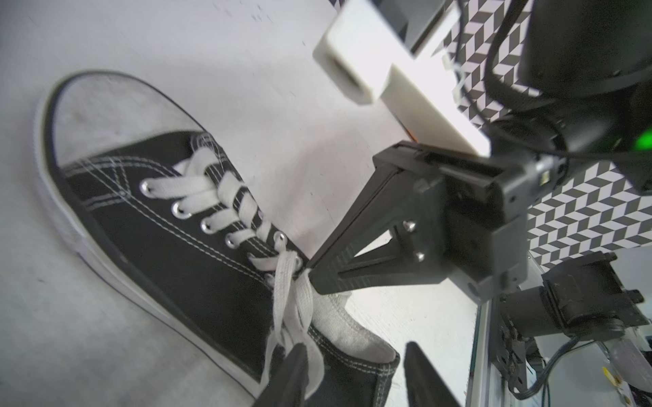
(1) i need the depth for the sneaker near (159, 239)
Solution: 4.8 inches
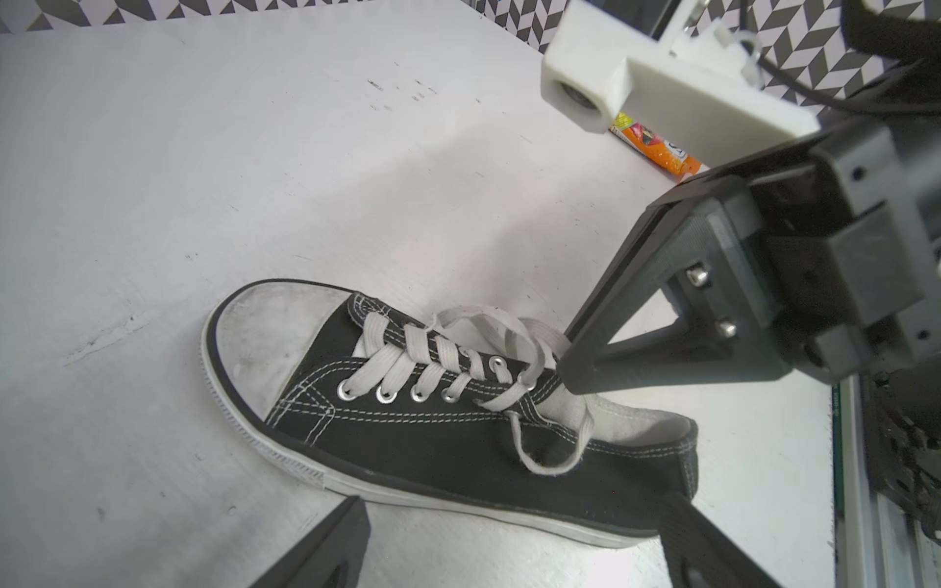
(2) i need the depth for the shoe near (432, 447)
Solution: 6.5 inches
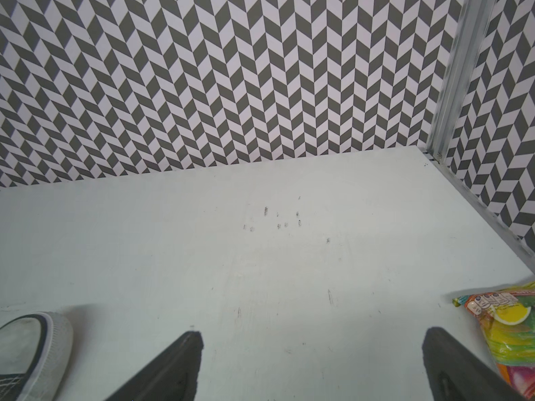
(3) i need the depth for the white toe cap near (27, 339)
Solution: 8.3 inches
